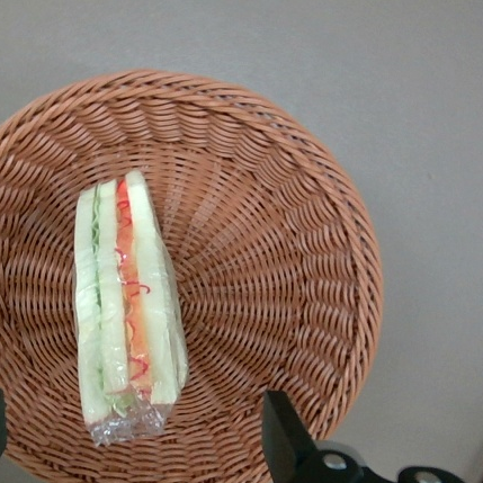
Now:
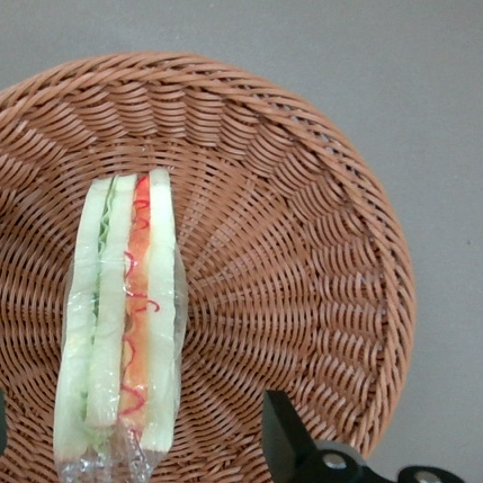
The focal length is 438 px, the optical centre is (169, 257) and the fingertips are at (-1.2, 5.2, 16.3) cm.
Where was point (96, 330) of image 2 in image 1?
[101, 317]
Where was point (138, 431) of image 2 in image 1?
[146, 390]
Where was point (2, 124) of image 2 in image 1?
out of view
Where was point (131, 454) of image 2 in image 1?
[143, 409]
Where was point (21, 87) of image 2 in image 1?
[2, 128]
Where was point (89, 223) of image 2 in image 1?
[82, 230]
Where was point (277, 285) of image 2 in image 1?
[258, 249]
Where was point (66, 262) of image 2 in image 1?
[72, 266]
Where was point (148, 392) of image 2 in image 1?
[149, 358]
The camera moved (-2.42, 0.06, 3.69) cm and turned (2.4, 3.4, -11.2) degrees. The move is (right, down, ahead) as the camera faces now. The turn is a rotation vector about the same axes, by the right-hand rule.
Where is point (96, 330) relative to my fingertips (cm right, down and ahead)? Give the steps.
Match in image 1: (101, 317)
Lens distortion: small
Without the rotation = (101, 317) rotated by (-2.4, -3.4, 11.2) degrees = (61, 319)
Shift in x = 61 − 96 = -35 px
Pixels from centre = 61 − 169 = -108 px
Depth = (focal length × move right − pixels from centre × move ahead) / shift = (438 × (-2.42) − (-108) × 3.69) / (-35) = (-1059.96 − (-398.52)) / (-35) = -661.44 / (-35) = 18.9 cm
Right of the camera = (x − centre x) × depth / focal length = (96 − 169) × 18.9 / 438 = -3.1 cm
Down from the camera = (y − centre y) × depth / focal length = (330 − 257) × 18.9 / 438 = 3.1 cm
Offset = (right, down, depth) − fingertips = (-3.1, 3.1, 18.9) − (-1.2, 5.2, 16.3) = (-1.9, -2.1, 2.6) cm
If I closed now, would that point be between the fingertips? no
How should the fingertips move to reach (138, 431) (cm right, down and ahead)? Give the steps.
Match in image 1: (146, 390)
Lens distortion: small
Without the rotation = (146, 390) rotated by (-2.4, -3.4, 11.2) degrees = (92, 401)
Shift in x = 92 − 138 = -46 px
Pixels from centre = 92 − 169 = -77 px
Depth = (focal length × move right − pixels from centre × move ahead) / shift = (438 × (-2.42) − (-77) × 3.69) / (-46) = (-1059.96 − (-284.13)) / (-46) = -775.83 / (-46) = 16.9 cm
Right of the camera = (x − centre x) × depth / focal length = (138 − 169) × 16.9 / 438 = -1.2 cm
Down from the camera = (y − centre y) × depth / focal length = (431 − 257) × 16.9 / 438 = 6.7 cm
Offset = (right, down, depth) − fingertips = (-1.2, 6.7, 16.9) − (-1.2, 5.2, 16.3) = (0.0, 1.5, 0.6) cm
If I closed now, would that point be between the fingertips? maybe
